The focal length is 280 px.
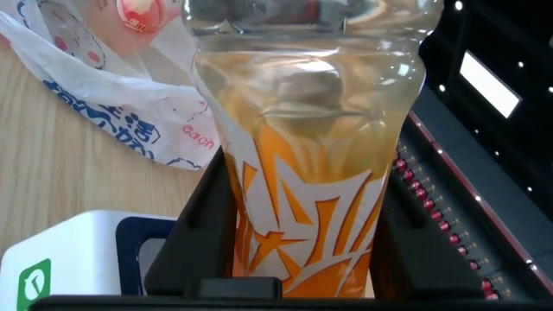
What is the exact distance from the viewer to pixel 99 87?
0.726 ft

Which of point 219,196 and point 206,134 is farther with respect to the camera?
point 206,134

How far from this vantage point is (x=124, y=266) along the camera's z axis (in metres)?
0.139

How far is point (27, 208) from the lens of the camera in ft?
0.557

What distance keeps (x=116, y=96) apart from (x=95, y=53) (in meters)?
0.127

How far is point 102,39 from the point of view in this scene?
33.2cm

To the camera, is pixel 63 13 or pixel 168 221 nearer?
pixel 168 221

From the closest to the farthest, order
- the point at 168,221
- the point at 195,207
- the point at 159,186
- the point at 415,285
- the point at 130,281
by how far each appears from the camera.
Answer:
the point at 415,285 → the point at 195,207 → the point at 130,281 → the point at 168,221 → the point at 159,186

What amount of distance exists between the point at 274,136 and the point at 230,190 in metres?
0.032

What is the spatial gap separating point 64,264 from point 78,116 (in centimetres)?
15.5

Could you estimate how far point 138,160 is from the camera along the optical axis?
0.280 m

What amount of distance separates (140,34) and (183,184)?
0.188 meters

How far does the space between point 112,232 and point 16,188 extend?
3.16 inches

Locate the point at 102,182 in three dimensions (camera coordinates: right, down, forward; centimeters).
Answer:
(-14.0, 2.1, 22.7)

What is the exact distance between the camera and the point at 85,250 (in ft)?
0.437

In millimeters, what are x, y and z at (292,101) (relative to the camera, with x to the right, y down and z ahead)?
(4, -13, 69)

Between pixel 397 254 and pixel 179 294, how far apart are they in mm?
54

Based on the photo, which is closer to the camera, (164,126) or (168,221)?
(168,221)

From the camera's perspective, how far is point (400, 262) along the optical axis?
0.071m

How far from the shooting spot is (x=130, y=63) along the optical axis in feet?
1.194

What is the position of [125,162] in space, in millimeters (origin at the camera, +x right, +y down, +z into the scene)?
(-140, 6, 262)

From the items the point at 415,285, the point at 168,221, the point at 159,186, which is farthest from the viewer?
the point at 159,186

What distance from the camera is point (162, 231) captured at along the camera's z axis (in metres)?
0.171
